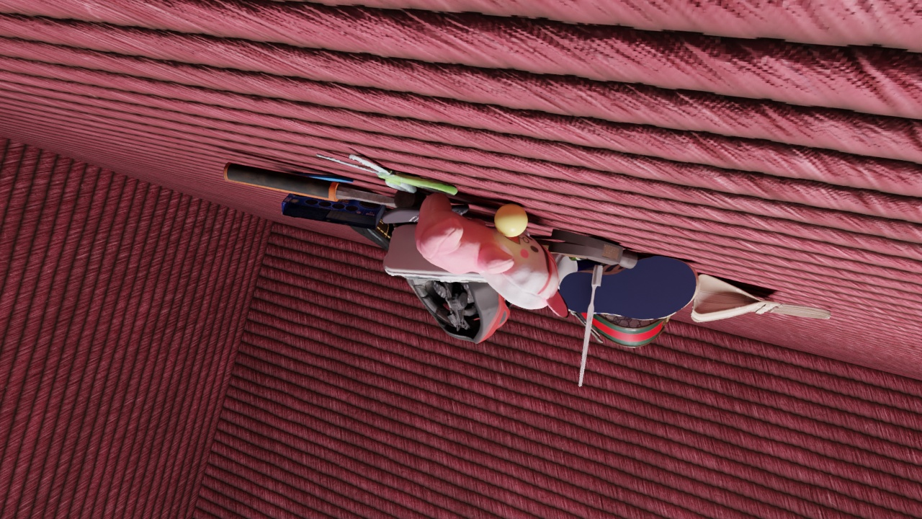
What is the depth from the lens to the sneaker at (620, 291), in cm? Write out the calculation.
Opposite edges: (560, 287), (696, 287)
True size parallel to the image plane ≈ 20.6 cm
Size in the image = 696 - 560 = 136 px
Focal length ≈ 660 px
Depth = focal length × true size / size in the image = 660 × 20.6 / 136 = 100.0 cm
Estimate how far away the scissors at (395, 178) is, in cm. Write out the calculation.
Opposite edges: (330, 157), (451, 194)
True size parallel to the image plane ≈ 15.3 cm
Size in the image = √((451 - 330)² + (194 - 157)²) = 127 px
Depth = focal length × true size / size in the image = 660 × 15.3 / 127 = 79.5 cm
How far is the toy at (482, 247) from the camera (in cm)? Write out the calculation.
Opposite edges: (414, 230), (565, 305)
True size parallel to the image plane ≈ 21.6 cm
Size in the image = √((565 - 414)² + (305 - 230)²) = 169 px
Depth = focal length × true size / size in the image = 660 × 21.6 / 169 = 84.4 cm
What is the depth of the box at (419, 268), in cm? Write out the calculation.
Opposite edges: (384, 269), (485, 279)
True size parallel to the image plane ≈ 14.9 cm
Size in the image = √((485 - 384)² + (279 - 269)²) = 101 px
Depth = focal length × true size / size in the image = 660 × 14.9 / 101 = 97.4 cm
